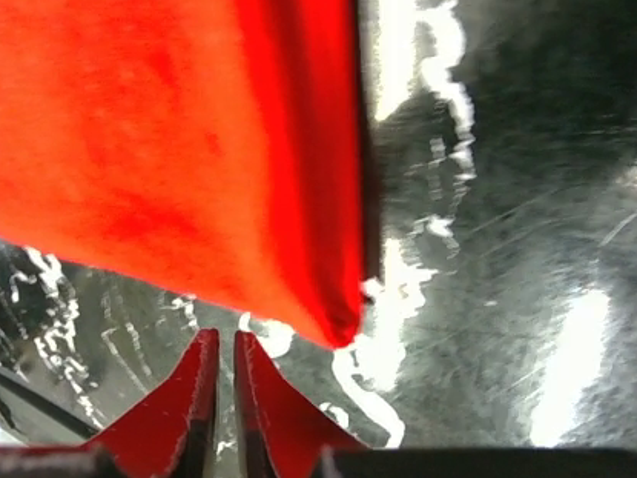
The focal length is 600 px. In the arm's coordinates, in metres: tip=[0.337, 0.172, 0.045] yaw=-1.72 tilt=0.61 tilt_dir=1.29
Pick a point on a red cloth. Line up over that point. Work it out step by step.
Red cloth: at (118, 68)
Going straight down, the gripper lands at: (288, 267)
Offset right in the image ~ -0.057 m
Offset up in the image ~ 0.042 m
Image right, in the arm's axes = (cos(yaw), sin(yaw)) = (cos(-1.72), sin(-1.72)) = (-0.149, -0.989)
Image up, in the arm's axes = (-sin(yaw), cos(yaw)) = (0.989, -0.149)
Move = offset right * image right + offset up * image up = -0.057 * (-0.149, -0.989) + 0.042 * (0.989, -0.149) = (0.050, 0.050) m
New position = tip + move = (0.337, 0.172) + (0.050, 0.050) = (0.387, 0.222) m
Length of the move = sqrt(0.050**2 + 0.050**2) = 0.071 m
Lined up already (within 0.02 m)? 0.071 >= 0.02, so no
